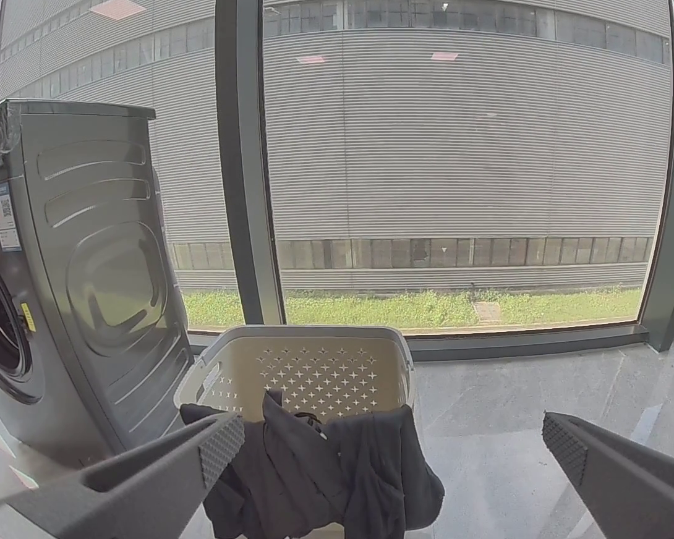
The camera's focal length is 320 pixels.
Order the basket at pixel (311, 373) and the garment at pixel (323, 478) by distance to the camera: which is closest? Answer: The garment, by the look of it.
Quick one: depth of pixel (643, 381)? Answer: About 76.0 centimeters.
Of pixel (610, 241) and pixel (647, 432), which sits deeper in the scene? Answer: Pixel (610, 241) sits farther back.
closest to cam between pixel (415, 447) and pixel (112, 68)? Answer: Should be pixel (415, 447).
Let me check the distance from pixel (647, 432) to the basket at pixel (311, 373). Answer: Around 93.6 centimeters.
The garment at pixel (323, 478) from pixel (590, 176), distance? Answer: ~114.2 centimeters
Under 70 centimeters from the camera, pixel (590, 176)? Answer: No.
